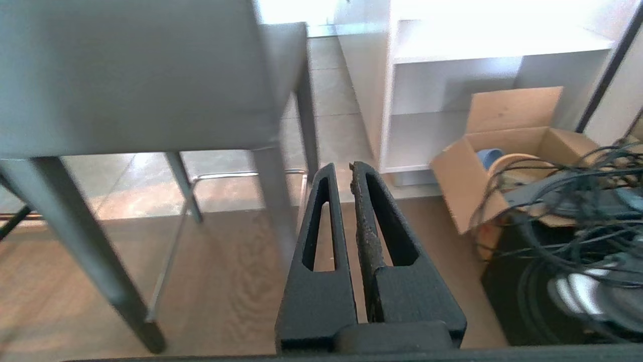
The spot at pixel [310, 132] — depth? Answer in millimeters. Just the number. 805
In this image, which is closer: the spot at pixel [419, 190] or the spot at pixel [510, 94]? spot at pixel [510, 94]
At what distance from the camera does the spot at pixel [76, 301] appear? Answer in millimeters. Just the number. 817
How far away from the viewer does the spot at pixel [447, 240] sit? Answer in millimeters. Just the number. 896
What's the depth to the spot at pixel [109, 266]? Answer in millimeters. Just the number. 541
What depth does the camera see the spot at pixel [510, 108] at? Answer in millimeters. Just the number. 836
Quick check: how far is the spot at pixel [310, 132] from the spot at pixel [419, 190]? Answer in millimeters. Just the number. 450
